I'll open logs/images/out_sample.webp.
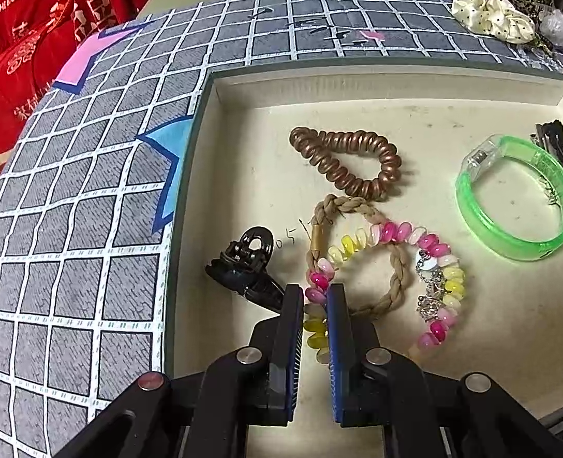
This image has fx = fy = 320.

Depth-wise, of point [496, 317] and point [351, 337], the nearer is point [351, 337].
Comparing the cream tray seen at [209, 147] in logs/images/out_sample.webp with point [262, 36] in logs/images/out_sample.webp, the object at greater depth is point [262, 36] in logs/images/out_sample.webp.
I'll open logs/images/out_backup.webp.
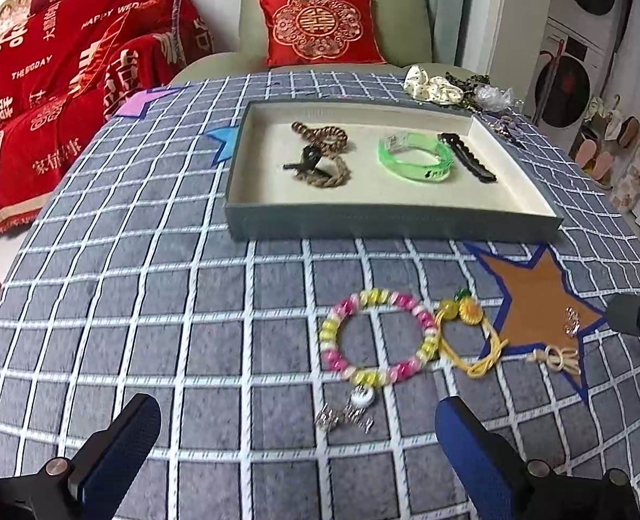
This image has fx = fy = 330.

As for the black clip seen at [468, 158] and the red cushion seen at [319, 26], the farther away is the red cushion.
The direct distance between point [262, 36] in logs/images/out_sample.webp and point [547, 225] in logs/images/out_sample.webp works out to 28.1 cm.
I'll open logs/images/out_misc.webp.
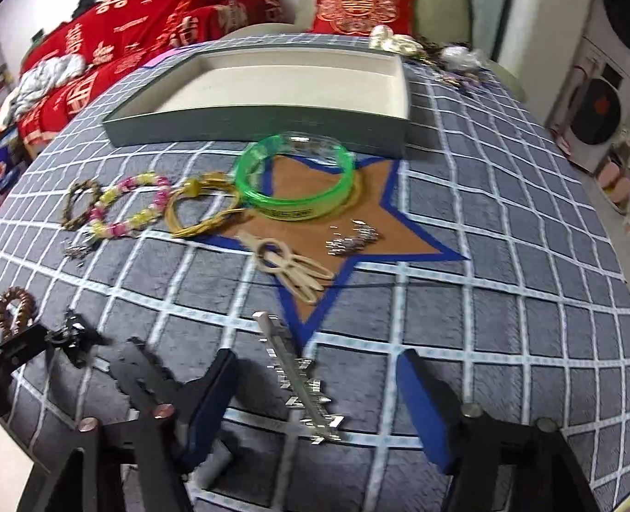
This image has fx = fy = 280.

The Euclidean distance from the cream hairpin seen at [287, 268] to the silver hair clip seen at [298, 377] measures 5.6 cm.
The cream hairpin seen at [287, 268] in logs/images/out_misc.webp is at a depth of 14.5 cm.
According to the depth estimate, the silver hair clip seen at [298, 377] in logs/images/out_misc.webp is 11.4 cm from the camera.
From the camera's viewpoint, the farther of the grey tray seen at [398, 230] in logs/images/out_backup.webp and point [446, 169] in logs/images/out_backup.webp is point [446, 169] in logs/images/out_backup.webp.
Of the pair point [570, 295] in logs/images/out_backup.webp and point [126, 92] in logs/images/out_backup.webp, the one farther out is point [126, 92] in logs/images/out_backup.webp.
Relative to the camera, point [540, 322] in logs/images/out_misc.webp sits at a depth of 12.5 cm.
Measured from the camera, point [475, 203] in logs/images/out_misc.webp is 17.6 cm away.
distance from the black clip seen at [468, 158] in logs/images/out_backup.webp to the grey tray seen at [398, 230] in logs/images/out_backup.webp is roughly 17.3 cm
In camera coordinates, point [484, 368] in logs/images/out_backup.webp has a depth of 17.1 cm.
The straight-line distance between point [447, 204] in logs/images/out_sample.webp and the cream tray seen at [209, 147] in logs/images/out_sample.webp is 13.4 cm.
